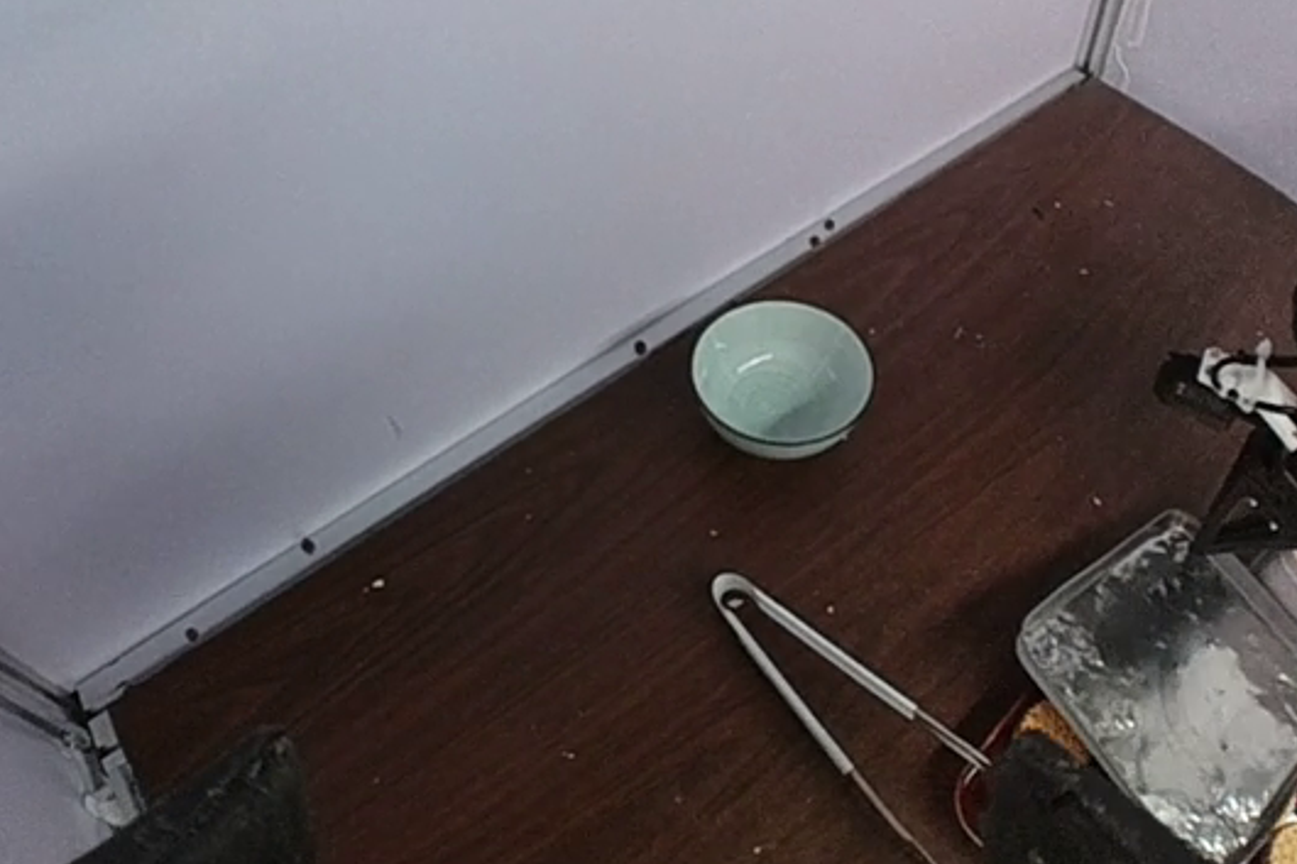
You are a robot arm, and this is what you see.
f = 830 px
Compare the pale blue-green ribbed bowl @ (779, 368) with the lid @ (1197, 693): which one is closer to the camera? the lid
How much jaw opening does the pale blue-green ribbed bowl @ (779, 368) require? Give it in cm. A rough figure will do. ~11 cm
